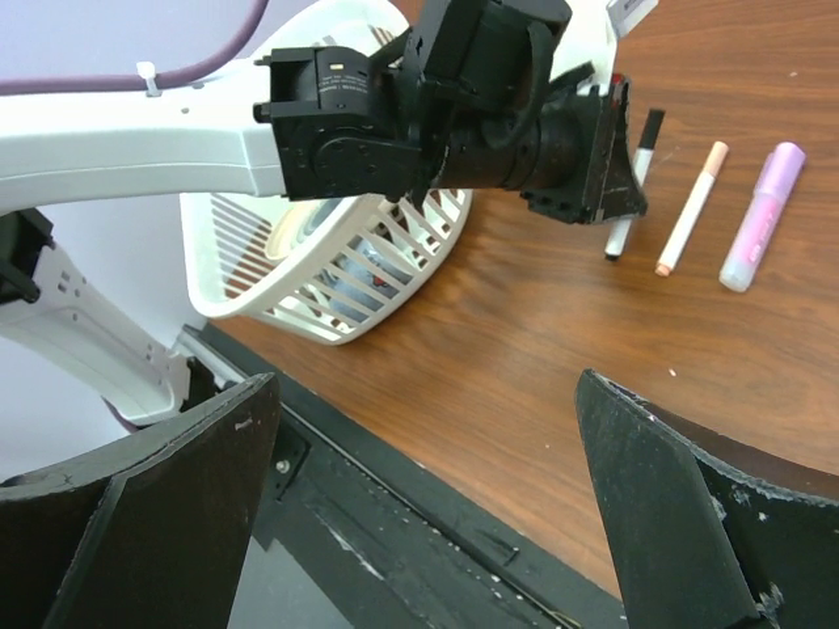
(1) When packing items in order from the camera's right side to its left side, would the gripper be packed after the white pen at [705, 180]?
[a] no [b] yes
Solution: [b] yes
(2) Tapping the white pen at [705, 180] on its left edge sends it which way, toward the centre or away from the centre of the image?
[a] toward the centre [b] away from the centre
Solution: [b] away from the centre
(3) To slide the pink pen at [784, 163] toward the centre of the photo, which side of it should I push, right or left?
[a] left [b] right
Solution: [b] right
